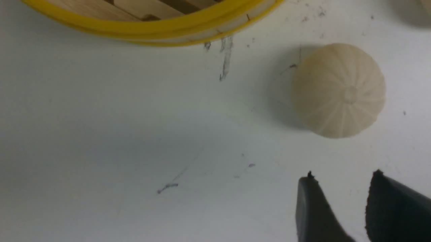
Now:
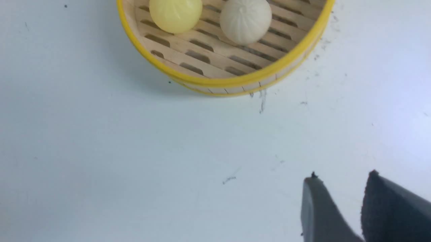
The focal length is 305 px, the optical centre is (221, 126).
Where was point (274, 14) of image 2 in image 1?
out of view
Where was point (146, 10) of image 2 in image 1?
out of view
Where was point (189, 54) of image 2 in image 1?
out of view
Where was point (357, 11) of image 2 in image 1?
out of view
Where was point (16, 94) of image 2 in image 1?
out of view
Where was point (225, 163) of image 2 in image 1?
[165, 156]
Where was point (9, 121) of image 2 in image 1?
out of view
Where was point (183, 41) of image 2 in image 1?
out of view
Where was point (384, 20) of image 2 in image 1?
out of view
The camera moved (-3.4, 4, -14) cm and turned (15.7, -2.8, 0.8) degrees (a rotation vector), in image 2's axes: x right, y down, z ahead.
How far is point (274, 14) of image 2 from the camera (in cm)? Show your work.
Same point in image 1: out of view, so can't triangulate
Estimated depth ≈ 32.6 cm
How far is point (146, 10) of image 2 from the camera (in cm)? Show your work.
Same point in image 1: out of view, so can't triangulate
Estimated depth ≈ 35.1 cm
